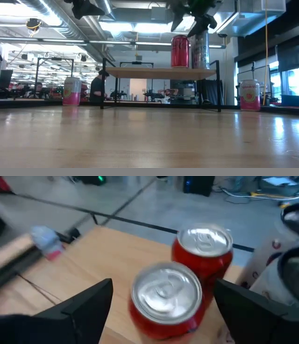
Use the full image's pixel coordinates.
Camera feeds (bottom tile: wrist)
TCP centering move for the red aluminium cola can seen at 166,301: Right: 2 mm, down: 13 mm
